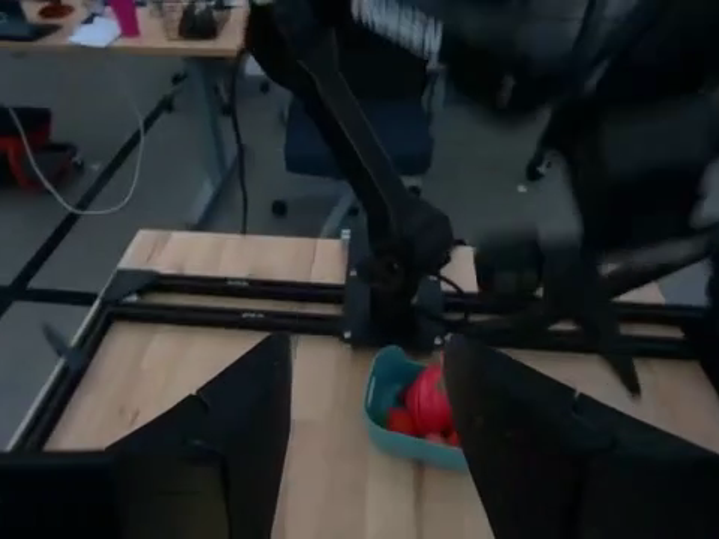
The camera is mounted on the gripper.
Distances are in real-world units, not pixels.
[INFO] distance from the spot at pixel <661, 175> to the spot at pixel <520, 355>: 37.6 cm
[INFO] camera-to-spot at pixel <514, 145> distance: 281.0 cm
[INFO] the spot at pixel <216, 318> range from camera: 61.2 cm
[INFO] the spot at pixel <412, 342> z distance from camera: 58.3 cm
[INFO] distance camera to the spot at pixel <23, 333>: 168.0 cm
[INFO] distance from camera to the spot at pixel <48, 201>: 231.6 cm
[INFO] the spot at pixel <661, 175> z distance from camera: 25.9 cm
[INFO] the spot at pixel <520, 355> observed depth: 60.0 cm
